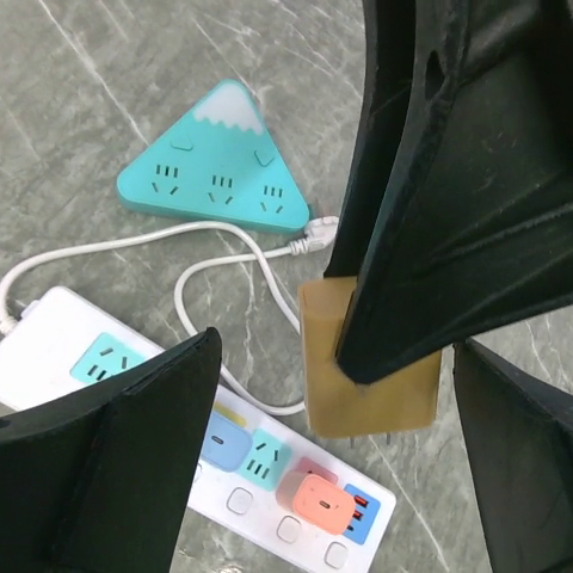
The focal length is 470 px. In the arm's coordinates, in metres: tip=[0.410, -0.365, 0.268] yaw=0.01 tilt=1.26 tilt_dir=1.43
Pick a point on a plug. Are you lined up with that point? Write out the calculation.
Plug: at (386, 399)
Going straight down, the gripper lands at: (335, 344)
Offset right in the picture ~ 0.013 m
Offset up in the picture ~ -0.017 m
Picture right, in the arm's axes = (cos(yaw), sin(yaw)) = (cos(0.01), sin(0.01)) = (1.000, 0.010)
Picture up, in the arm's axes = (-sin(yaw), cos(yaw)) = (-0.010, 1.000)
Move = offset right * picture right + offset up * picture up = 0.013 * (1.000, 0.010) + (-0.017) * (-0.010, 1.000) = (0.013, -0.017) m
New position = tip + move = (0.410, -0.365) + (0.013, -0.017) = (0.423, -0.382) m
Length of the move = sqrt(0.013**2 + (-0.017)**2) = 0.021 m
Lined up (within 0.02 m)? 0.021 >= 0.02, so no
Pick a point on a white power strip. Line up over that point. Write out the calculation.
White power strip: at (45, 352)
Going straight down, the gripper lands at: (335, 344)
Offset right in the picture ~ -0.116 m
Offset up in the picture ~ 0.026 m
Picture right, in the arm's axes = (cos(yaw), sin(yaw)) = (cos(0.01), sin(0.01)) = (1.000, 0.010)
Picture up, in the arm's axes = (-sin(yaw), cos(yaw)) = (-0.010, 1.000)
Move = offset right * picture right + offset up * picture up = -0.116 * (1.000, 0.010) + 0.026 * (-0.010, 1.000) = (-0.116, 0.025) m
New position = tip + move = (0.410, -0.365) + (-0.116, 0.025) = (0.294, -0.340) m
Length of the move = sqrt((-0.116)**2 + 0.025**2) = 0.119 m
Lined up before moving (within 0.02 m)? 0.119 >= 0.02, so no
